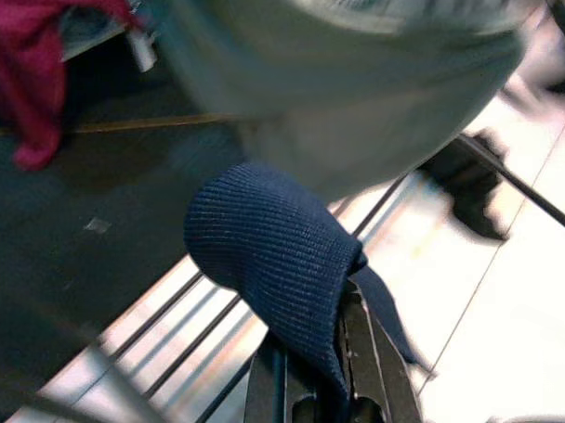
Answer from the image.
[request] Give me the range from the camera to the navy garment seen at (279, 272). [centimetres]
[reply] 7.3
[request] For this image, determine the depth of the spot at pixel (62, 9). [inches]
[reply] 40.9
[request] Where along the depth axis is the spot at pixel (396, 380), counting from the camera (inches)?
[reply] 2.7
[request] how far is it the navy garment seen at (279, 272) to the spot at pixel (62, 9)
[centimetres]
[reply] 126.7
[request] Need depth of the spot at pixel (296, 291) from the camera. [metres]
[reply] 0.070
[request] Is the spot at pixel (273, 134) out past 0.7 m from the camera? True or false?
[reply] False.
